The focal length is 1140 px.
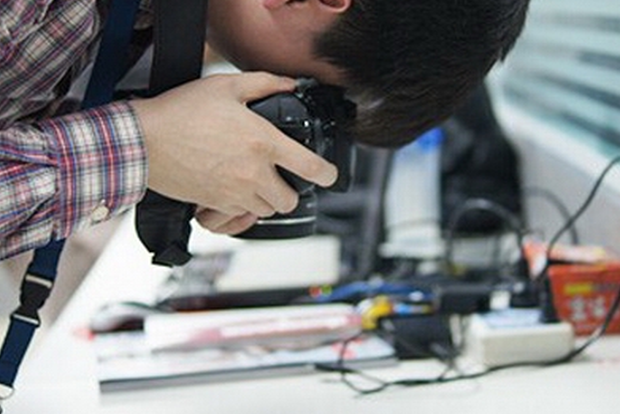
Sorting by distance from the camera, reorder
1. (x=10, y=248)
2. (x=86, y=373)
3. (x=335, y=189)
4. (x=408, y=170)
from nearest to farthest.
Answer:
(x=10, y=248) < (x=335, y=189) < (x=86, y=373) < (x=408, y=170)

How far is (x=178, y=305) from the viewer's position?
1.46 metres

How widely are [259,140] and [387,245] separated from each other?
3.27ft

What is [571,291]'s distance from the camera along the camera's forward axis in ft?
4.30

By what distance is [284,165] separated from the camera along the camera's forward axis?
0.96 m

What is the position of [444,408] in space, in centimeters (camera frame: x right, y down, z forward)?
(13, 19, 110)

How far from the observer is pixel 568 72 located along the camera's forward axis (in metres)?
1.88

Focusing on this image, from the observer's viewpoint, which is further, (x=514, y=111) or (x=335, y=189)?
(x=514, y=111)

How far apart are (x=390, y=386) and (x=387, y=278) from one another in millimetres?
419

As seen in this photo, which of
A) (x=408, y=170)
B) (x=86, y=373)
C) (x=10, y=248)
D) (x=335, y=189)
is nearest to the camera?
(x=10, y=248)

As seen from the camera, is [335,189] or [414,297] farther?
[414,297]

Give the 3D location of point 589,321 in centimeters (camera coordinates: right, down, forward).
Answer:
(32, 13, 131)

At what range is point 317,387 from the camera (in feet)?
3.86

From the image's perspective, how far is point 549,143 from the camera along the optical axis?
6.26 ft

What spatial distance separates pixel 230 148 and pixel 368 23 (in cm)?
15

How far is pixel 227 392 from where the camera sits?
1.18m

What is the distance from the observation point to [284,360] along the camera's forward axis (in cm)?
123

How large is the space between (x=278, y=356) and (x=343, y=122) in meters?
0.34

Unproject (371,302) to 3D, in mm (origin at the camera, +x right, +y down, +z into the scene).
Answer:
(76, 117, 1401)

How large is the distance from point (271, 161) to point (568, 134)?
104 cm

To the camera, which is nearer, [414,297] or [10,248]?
[10,248]

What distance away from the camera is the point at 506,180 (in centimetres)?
215

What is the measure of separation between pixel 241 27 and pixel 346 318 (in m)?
0.45
